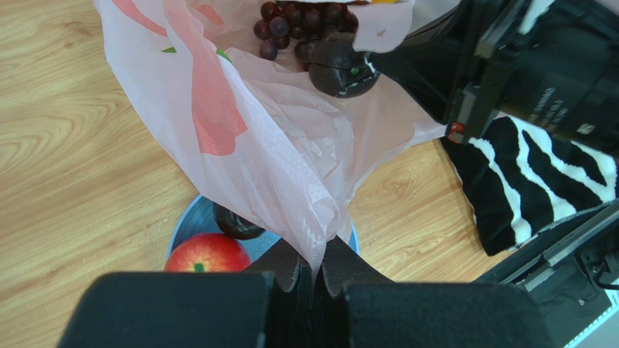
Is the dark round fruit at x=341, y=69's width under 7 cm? Yes.
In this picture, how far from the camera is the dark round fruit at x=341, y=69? 25.2 cm.
